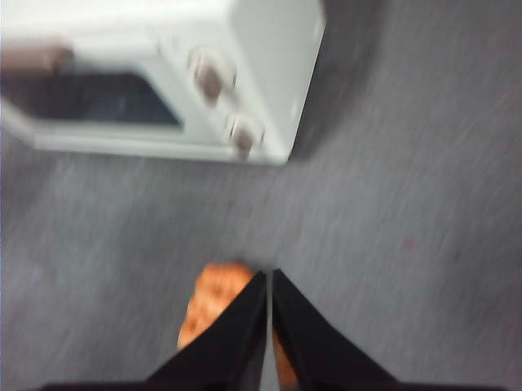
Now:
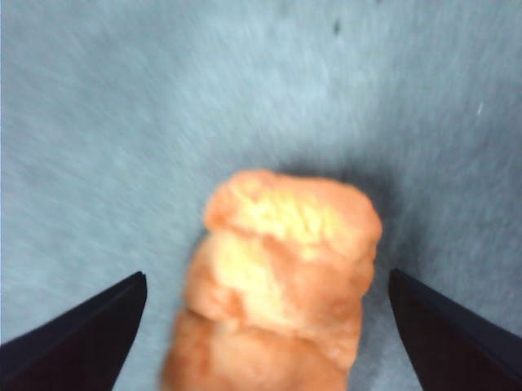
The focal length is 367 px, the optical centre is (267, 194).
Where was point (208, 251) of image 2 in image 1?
[194, 299]
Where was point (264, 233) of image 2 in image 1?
[212, 290]
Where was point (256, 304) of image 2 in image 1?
[208, 313]
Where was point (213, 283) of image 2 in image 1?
[195, 309]
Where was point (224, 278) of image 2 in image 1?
[199, 306]
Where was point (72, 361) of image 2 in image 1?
on the gripper
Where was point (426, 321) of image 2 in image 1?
on the gripper
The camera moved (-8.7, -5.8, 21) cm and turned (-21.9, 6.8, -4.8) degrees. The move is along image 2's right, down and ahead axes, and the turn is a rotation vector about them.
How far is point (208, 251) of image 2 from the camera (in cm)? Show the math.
Match in image 1: (194, 299)
Lens distortion: small
With the camera's turn undone = (194, 299) rotated by (21.9, -6.8, 4.8) degrees = (147, 149)
Disparity in y = 149 - 251 = -102 px
Pixels from centre = 149 - 194 = -45 px
Depth = (focal length * move down - pixels from centre * move ahead) / disparity = (367 * (-5.8) - (-45) * 21) / (-102) = (-2128.6 - (-945)) / (-102) = -1183.6 / (-102) = 11.6 cm
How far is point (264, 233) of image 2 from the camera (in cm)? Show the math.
Match in image 1: (212, 290)
Lens distortion: small
With the camera's turn undone = (212, 290) rotated by (21.9, -6.8, 4.8) degrees = (166, 141)
Disparity in x = 166 - 264 = -98 px
Pixels from centre = 166 - 267 = -101 px
Depth = (focal length * move right - pixels from centre * move ahead) / disparity = (367 * (-8.7) - (-101) * 21) / (-98) = (-3192.9 - (-2121)) / (-98) = -1071.9 / (-98) = 10.9 cm
